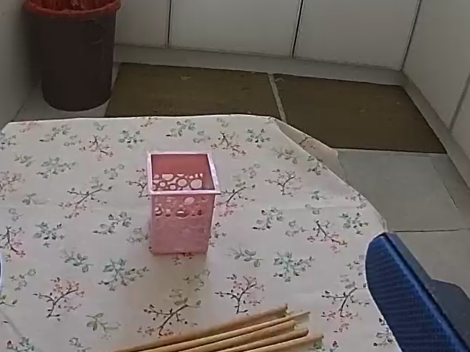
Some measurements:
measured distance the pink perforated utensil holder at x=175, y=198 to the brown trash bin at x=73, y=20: 29.4 inches
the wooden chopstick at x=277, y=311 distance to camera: 18.1 inches
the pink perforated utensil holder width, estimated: 2.7 inches
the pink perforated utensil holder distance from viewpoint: 19.0 inches
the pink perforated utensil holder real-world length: 4.8 inches
